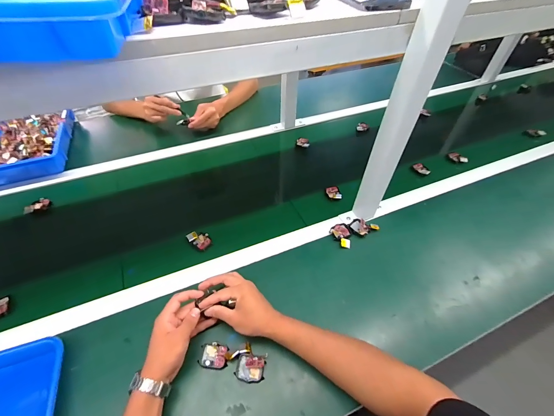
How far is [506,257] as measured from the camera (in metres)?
0.552

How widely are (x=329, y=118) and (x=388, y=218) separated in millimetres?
402

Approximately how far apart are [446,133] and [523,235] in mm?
1029

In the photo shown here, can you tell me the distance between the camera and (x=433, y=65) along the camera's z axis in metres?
0.381

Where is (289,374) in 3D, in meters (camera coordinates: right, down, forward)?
(0.020, 0.270, 0.432)

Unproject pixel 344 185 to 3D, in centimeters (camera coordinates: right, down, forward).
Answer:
(17.5, -5.9, 69.6)

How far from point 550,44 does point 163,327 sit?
1937 mm

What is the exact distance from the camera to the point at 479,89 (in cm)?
111.7

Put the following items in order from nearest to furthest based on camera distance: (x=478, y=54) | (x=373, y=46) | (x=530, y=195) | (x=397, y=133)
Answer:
(x=373, y=46)
(x=397, y=133)
(x=530, y=195)
(x=478, y=54)

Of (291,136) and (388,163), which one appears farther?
(291,136)

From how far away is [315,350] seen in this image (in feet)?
1.310

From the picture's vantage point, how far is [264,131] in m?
0.879

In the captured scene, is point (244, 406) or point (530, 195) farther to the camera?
point (530, 195)

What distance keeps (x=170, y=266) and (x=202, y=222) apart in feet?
0.880

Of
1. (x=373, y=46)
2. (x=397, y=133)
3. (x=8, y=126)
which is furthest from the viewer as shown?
(x=8, y=126)

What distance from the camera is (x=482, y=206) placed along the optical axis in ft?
2.002

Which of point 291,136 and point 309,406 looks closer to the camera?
point 309,406

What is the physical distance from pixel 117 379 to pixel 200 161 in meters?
0.596

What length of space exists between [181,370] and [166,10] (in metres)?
0.493

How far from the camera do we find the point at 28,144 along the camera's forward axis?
2.380ft

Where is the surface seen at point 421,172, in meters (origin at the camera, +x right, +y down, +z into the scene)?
(0.400, -0.097, 0.737)

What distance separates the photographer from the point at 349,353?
38.9cm

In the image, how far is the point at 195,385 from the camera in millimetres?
420
